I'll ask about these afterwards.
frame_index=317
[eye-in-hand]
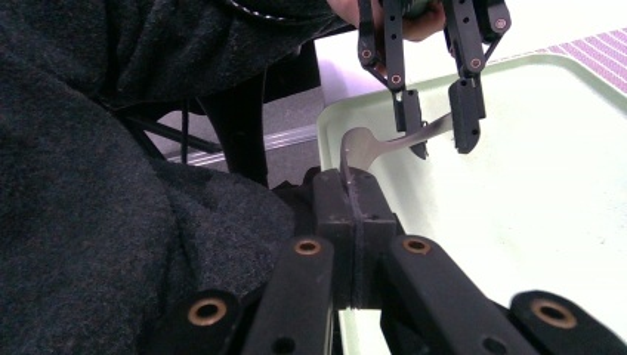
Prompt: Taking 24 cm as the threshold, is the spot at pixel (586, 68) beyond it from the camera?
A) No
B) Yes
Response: B) Yes

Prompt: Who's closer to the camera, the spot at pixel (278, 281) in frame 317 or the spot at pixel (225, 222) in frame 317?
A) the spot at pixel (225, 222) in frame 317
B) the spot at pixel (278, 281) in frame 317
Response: B) the spot at pixel (278, 281) in frame 317

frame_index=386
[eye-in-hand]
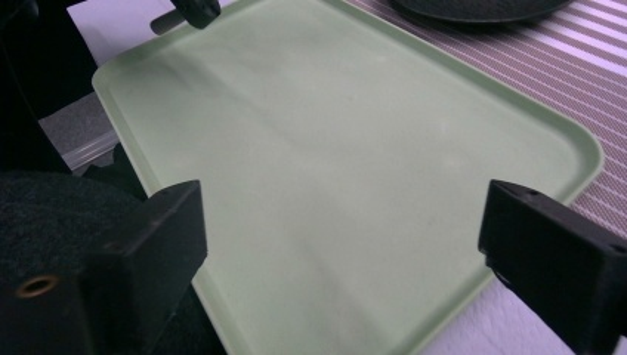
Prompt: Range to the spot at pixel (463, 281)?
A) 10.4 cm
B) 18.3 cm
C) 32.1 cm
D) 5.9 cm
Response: B) 18.3 cm

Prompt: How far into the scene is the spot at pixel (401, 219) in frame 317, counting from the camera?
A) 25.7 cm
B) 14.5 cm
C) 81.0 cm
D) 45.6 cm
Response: A) 25.7 cm

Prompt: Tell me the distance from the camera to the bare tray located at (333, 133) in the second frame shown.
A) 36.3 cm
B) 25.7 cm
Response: B) 25.7 cm

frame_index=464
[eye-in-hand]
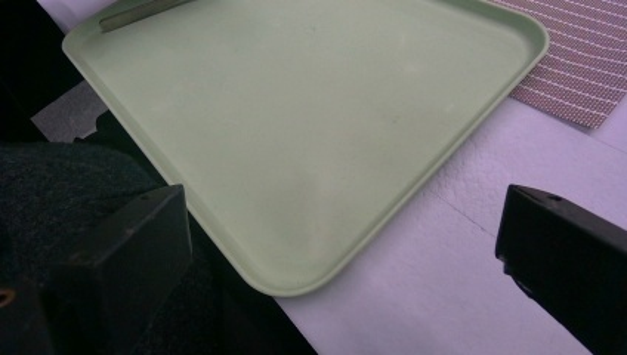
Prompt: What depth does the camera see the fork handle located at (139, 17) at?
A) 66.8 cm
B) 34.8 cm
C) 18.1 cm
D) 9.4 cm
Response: B) 34.8 cm

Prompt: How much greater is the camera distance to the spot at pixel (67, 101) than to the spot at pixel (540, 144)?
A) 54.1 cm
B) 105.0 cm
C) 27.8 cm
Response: B) 105.0 cm

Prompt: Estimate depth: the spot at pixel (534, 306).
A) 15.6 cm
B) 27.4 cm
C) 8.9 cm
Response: A) 15.6 cm

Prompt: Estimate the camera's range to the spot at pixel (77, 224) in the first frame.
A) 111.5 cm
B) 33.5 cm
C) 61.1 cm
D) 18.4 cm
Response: D) 18.4 cm

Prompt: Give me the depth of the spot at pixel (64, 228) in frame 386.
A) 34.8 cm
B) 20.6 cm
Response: B) 20.6 cm

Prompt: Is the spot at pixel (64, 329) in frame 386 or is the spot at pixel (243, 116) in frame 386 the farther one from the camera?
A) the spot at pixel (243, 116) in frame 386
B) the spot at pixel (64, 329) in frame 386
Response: A) the spot at pixel (243, 116) in frame 386

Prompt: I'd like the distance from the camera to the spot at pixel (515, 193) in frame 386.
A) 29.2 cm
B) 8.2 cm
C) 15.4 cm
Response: B) 8.2 cm

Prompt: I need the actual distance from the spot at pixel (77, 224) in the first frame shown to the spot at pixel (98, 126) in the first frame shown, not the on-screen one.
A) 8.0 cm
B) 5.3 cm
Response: A) 8.0 cm

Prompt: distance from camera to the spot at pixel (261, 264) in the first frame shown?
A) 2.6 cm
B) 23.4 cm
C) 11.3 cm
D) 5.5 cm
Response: B) 23.4 cm

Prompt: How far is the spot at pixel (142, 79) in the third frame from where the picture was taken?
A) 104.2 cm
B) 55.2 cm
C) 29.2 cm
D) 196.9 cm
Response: C) 29.2 cm

